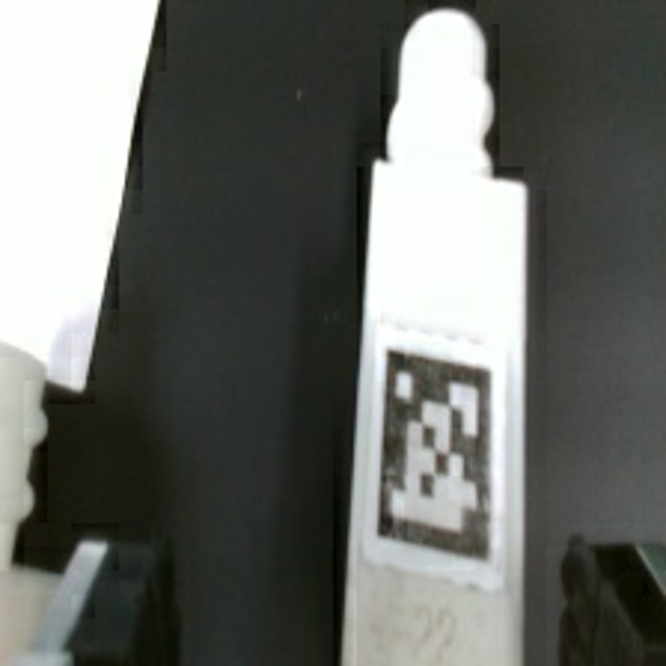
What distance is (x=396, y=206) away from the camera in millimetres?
92

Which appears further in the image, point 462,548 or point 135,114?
point 135,114

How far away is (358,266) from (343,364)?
15 millimetres

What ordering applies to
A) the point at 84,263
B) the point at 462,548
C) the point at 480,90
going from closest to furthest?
the point at 462,548 → the point at 480,90 → the point at 84,263

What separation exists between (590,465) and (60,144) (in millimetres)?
145

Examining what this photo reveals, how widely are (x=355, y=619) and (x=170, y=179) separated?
0.084m

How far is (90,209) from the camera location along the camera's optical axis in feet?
0.412

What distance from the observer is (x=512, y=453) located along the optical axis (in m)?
0.083

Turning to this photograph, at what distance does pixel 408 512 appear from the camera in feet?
0.269

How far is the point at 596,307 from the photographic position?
0.121 meters

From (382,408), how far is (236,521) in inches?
1.79

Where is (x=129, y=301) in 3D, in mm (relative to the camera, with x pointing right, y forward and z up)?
(-54, 121, 4)

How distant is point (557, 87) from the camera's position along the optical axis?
0.433ft

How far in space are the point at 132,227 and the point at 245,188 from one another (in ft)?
0.099

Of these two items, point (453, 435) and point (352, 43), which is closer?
point (453, 435)

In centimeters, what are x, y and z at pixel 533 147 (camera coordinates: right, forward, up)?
(5.4, 12.9, 2.8)

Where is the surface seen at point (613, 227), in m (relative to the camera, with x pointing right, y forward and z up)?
(0.073, 0.125, 0.015)

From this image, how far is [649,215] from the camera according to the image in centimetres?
12.5

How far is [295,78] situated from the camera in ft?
0.434

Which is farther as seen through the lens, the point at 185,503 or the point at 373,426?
the point at 185,503

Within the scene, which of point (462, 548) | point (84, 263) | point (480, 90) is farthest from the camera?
point (84, 263)

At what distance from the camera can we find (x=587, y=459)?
0.375 feet

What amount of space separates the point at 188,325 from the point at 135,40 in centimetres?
5.2
